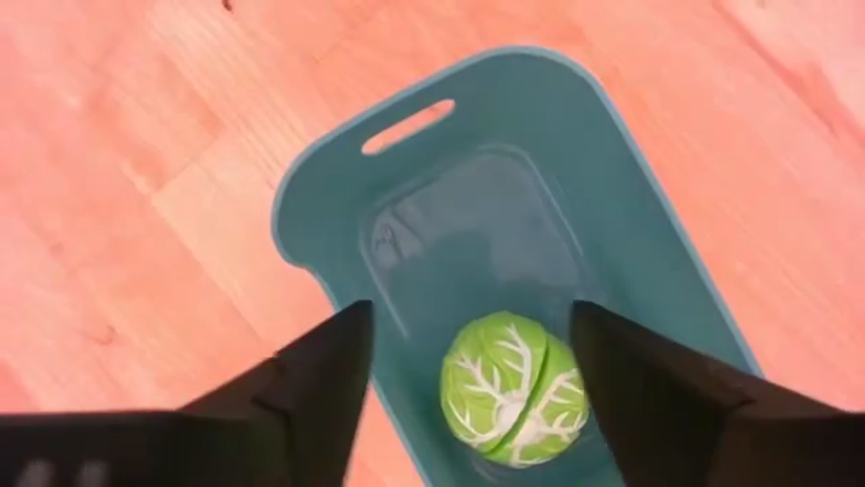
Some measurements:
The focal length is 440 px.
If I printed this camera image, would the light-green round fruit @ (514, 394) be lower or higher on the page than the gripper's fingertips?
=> lower
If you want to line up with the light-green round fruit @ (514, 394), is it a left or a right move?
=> right
